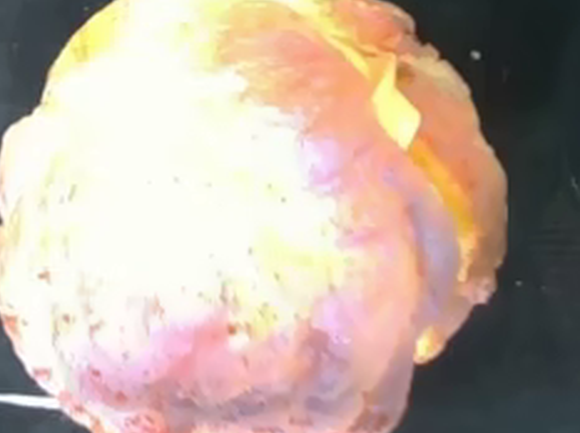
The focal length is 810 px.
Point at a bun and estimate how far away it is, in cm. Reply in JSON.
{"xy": [240, 220], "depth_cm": 9.0}
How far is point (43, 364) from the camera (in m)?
0.11
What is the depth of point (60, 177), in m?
0.10
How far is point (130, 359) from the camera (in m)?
0.09
